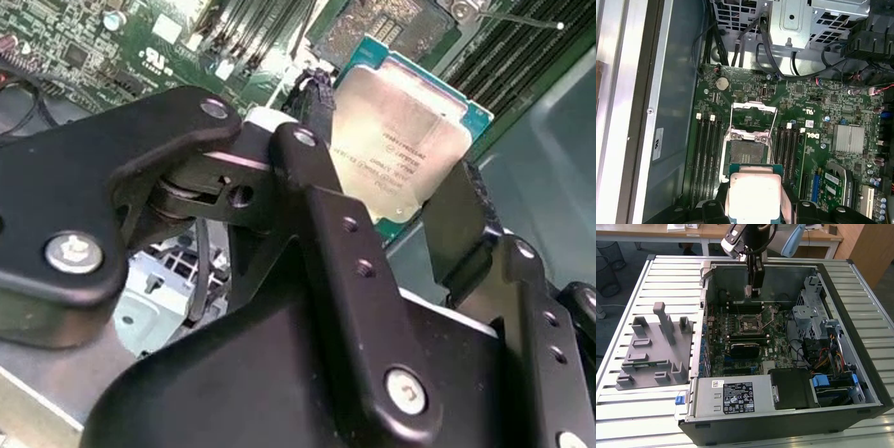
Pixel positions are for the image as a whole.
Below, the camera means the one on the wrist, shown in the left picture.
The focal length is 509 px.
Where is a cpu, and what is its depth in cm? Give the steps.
Position in the image: (405, 133)
Endpoints: (335, 91), (441, 180)
Size in pixels = √((441 - 335)² + (180 - 91)²) = 138 px
Actual size ≈ 4.4 cm
Distance from the camera = focal length × actual size / size in pixels = 509 × 4.4 / 138 = 16.2 cm
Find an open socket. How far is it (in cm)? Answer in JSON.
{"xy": [384, 17], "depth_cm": 26.3}
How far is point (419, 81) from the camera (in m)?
0.146
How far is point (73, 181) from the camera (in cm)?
7.4
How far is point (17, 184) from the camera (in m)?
0.068
